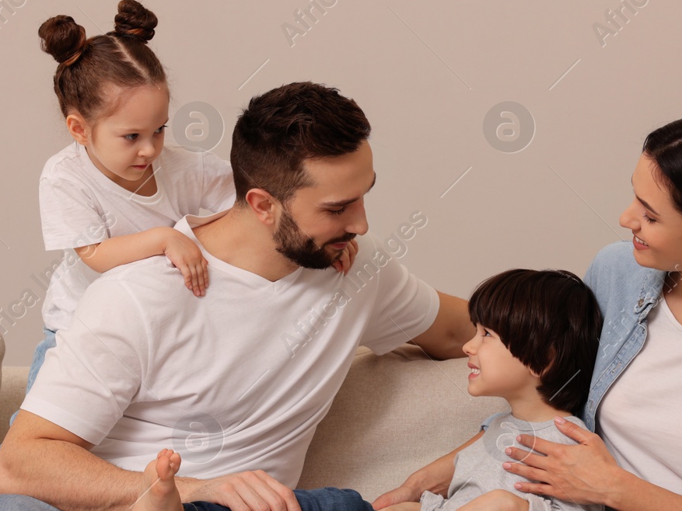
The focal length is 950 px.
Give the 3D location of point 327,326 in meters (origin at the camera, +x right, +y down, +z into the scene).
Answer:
(-0.03, 0.14, 1.81)

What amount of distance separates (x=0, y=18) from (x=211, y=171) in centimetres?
131

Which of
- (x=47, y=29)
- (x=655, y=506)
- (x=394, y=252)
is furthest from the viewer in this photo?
(x=394, y=252)

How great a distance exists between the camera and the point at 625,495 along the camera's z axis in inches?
60.4

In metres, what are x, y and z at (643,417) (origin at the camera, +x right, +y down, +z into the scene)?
(0.53, 0.28, 1.64)

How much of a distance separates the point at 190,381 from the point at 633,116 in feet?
5.80

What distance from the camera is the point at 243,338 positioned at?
1729mm

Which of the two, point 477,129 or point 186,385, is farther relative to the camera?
point 477,129

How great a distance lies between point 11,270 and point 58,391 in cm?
160

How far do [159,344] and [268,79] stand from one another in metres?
1.40

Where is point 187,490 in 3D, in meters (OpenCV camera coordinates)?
(-0.26, 0.39, 1.58)

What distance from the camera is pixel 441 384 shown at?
2.01m

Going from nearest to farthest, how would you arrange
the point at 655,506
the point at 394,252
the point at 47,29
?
the point at 655,506, the point at 47,29, the point at 394,252

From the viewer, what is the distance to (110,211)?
75.5 inches

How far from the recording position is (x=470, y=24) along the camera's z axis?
9.38 ft

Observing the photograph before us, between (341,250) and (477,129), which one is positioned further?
(477,129)

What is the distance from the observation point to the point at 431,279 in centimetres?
301

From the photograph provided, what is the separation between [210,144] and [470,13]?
90 cm

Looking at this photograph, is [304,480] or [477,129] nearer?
[304,480]

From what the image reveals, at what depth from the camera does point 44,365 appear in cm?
168

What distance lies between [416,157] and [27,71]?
1235 millimetres

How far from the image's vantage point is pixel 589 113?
2.88 m

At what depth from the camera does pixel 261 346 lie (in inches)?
68.9
